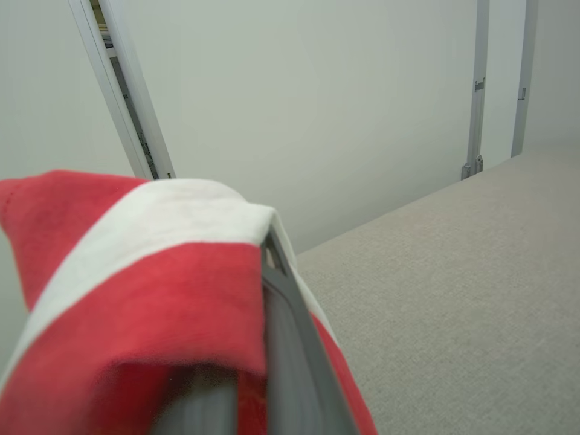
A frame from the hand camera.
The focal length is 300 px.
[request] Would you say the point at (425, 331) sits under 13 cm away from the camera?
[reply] no
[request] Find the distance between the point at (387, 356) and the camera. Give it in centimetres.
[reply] 31.3 cm
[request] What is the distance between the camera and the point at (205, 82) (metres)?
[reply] 0.564 m
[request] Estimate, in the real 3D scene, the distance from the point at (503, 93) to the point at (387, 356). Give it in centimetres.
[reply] 95.6 cm
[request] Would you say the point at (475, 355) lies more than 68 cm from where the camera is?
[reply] no
